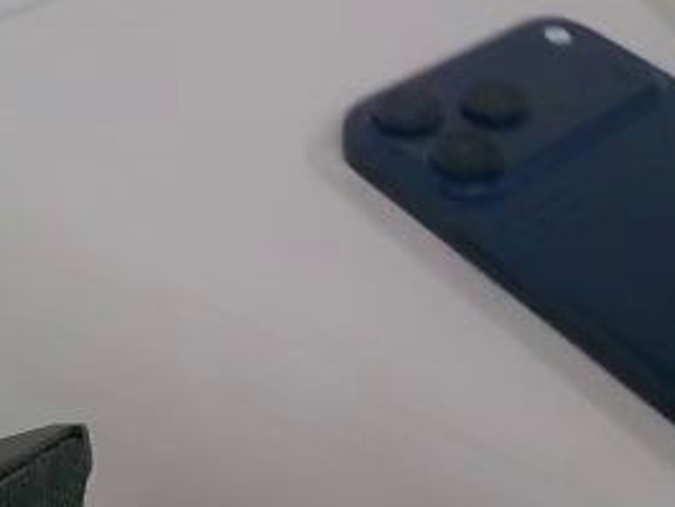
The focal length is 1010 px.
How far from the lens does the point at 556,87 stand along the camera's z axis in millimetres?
229

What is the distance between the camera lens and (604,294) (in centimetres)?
18.5

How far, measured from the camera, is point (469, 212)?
202 mm

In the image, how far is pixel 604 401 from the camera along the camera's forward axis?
184 mm

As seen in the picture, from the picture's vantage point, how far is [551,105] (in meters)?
0.225

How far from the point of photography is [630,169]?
8.29 inches

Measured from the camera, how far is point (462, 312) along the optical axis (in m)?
0.203
